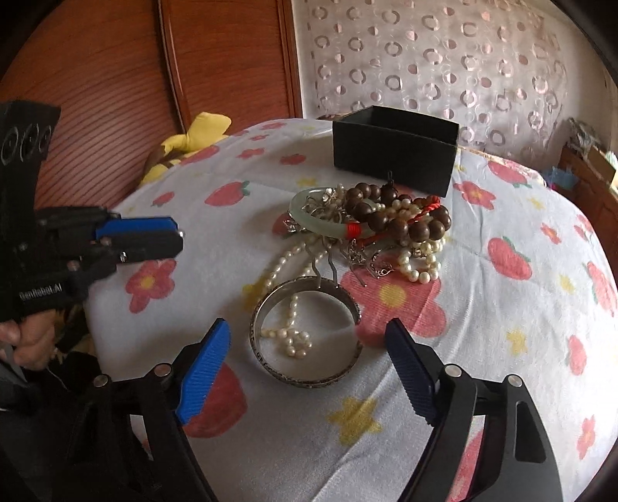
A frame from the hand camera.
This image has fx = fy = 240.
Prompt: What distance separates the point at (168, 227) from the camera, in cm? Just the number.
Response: 14.1

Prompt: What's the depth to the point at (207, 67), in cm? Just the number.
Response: 64.5

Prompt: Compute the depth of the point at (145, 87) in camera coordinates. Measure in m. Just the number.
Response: 0.509

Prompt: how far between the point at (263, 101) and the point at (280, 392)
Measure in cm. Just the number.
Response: 126.6

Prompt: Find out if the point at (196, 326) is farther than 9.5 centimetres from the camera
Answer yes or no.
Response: Yes.

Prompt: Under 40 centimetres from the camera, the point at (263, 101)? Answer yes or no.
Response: No.

